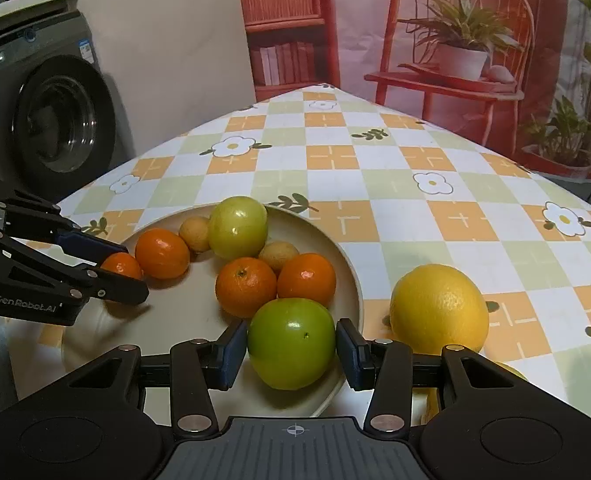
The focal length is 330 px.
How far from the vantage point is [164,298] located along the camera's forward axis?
0.223 meters

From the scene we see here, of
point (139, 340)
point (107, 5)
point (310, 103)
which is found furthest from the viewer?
point (107, 5)

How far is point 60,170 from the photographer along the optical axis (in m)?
0.824

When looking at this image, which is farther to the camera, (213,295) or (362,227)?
(362,227)

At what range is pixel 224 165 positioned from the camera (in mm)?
362

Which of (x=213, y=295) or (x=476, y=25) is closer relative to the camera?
(x=213, y=295)

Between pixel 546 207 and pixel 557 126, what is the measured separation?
0.759m

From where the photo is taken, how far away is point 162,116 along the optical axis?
44.79 inches

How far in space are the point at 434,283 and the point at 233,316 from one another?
0.413ft

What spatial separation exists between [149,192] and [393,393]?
0.338 meters

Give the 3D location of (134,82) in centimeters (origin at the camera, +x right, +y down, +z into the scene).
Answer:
(-60.8, -60.3, 103.3)

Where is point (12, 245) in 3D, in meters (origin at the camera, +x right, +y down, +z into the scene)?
(-0.150, 0.001, 0.126)

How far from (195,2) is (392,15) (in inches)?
25.72

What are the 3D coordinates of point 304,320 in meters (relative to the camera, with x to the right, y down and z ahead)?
(0.004, 0.033, 0.134)

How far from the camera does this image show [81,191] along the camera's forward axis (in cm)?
36.1

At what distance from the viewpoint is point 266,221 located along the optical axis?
0.229m

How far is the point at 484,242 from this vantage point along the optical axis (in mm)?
245

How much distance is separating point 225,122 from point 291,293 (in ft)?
1.180

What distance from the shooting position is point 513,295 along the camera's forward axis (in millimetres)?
204

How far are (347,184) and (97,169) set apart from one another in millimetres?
1015

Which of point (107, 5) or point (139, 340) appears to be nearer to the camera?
point (139, 340)

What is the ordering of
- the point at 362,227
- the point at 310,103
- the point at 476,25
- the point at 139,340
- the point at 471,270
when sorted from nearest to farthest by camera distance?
the point at 139,340 → the point at 471,270 → the point at 362,227 → the point at 310,103 → the point at 476,25

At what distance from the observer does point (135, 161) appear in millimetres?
399
